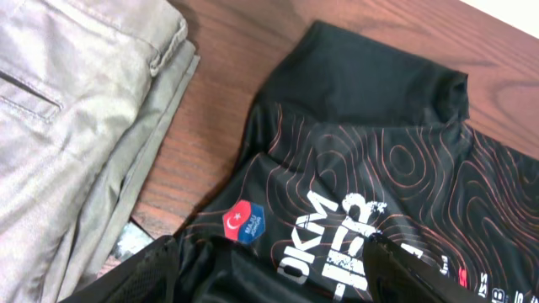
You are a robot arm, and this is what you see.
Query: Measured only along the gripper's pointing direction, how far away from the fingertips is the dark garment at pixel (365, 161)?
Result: 189 millimetres from the fingertips.
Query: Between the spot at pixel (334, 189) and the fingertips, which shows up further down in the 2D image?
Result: In the 2D image, the fingertips appear further down.
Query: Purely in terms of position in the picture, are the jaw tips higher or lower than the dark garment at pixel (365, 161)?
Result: The jaw tips are lower in the picture.
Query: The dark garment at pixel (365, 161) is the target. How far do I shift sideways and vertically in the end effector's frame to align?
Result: Shift 101 millimetres right and 66 millimetres down.
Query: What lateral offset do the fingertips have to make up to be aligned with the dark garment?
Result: Approximately 101 millimetres right.
